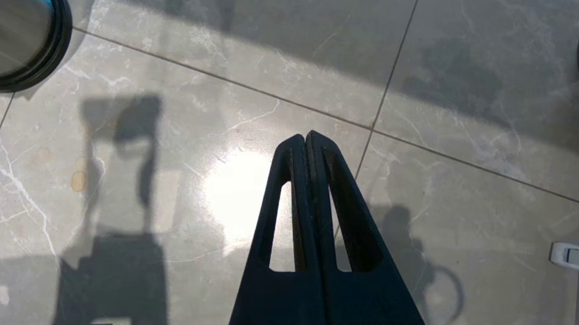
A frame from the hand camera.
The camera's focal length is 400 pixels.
The distance between the lens and the floor at <248, 94> is 642 mm.
The estimated depth of the spot at pixel <72, 126> from the camera is 643 mm.
The distance of the floor at <248, 94> from the spot at pixel <263, 80> is about 34 mm.
